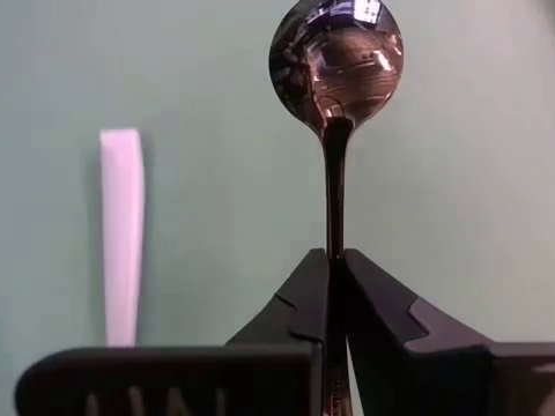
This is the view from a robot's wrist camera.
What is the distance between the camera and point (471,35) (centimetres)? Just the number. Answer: 17.1
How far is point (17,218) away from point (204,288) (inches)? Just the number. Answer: 3.1
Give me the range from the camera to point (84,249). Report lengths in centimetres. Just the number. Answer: 15.4
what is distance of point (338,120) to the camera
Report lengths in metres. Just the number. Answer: 0.089
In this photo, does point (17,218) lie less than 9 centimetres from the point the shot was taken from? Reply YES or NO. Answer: NO
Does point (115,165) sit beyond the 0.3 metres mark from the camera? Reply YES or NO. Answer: NO
